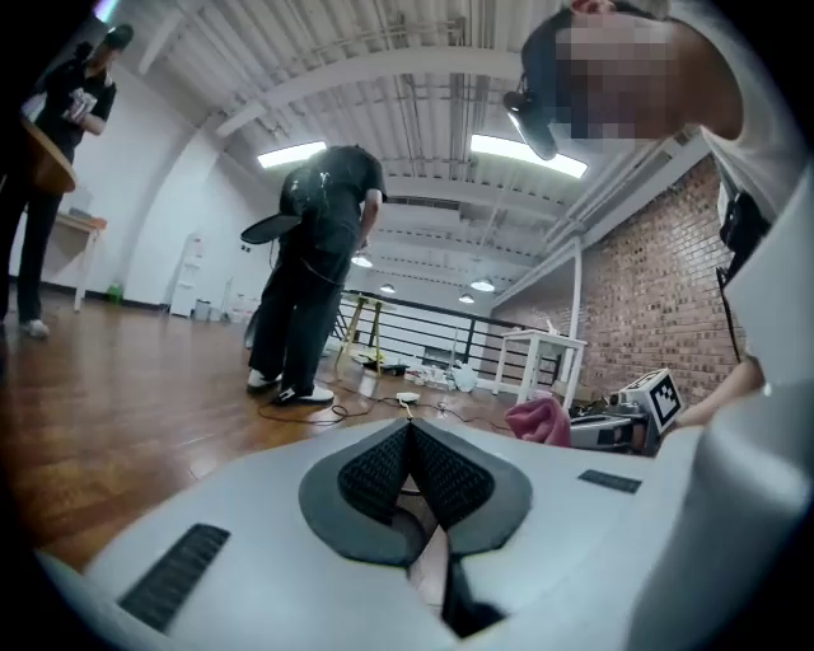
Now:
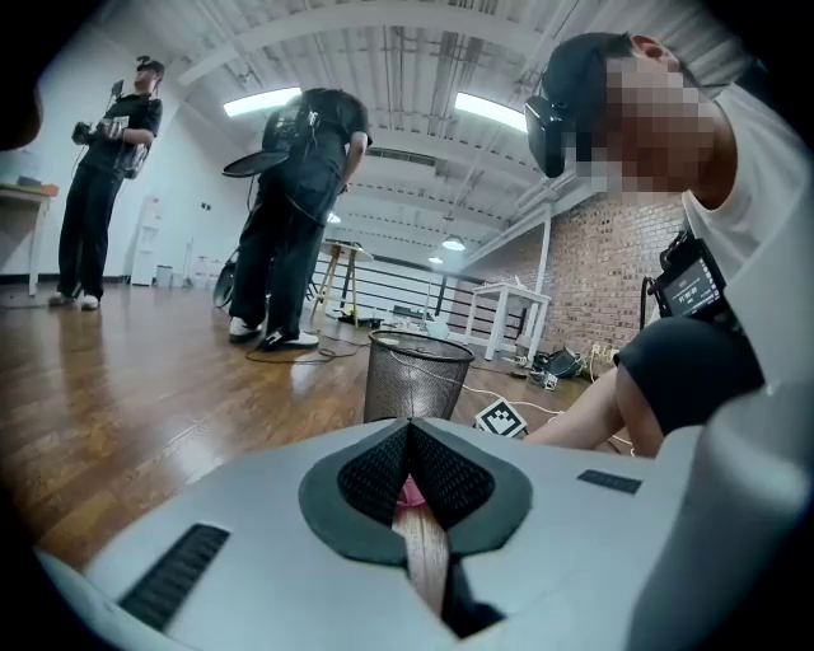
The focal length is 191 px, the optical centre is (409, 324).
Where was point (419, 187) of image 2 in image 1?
[445, 231]
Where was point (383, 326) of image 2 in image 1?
[407, 374]
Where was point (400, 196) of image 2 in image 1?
[428, 240]
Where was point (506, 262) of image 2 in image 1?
[538, 301]
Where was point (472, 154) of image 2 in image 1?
[495, 194]
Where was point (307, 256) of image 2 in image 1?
[322, 316]
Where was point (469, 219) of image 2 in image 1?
[498, 258]
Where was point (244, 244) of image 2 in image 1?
[265, 302]
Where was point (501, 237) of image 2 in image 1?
[532, 274]
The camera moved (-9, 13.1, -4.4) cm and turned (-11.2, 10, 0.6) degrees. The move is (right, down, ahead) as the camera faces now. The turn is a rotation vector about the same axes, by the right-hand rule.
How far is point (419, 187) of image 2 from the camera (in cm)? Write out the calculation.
Same point in image 1: (445, 231)
Lens distortion: too large to triangulate
Depth ≈ 386.4 cm
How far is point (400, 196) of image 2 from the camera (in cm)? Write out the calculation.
Same point in image 1: (428, 240)
Lens distortion: too large to triangulate
Depth ≈ 418.9 cm
